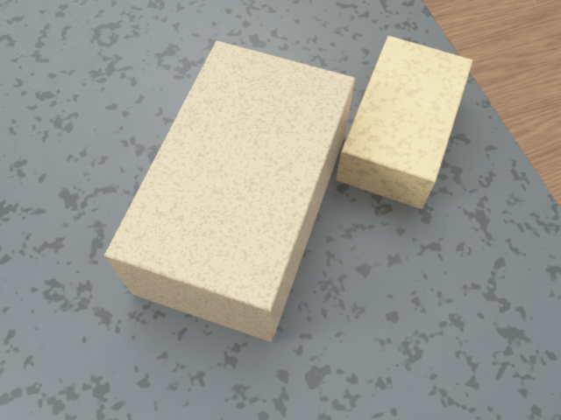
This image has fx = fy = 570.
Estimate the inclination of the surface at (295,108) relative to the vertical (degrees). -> 90
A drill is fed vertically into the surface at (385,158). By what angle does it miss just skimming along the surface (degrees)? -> 89
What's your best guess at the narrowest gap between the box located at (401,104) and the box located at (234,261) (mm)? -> 5
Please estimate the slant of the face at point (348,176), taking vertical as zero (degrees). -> 0
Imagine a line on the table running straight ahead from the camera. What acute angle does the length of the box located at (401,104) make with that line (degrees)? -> 21
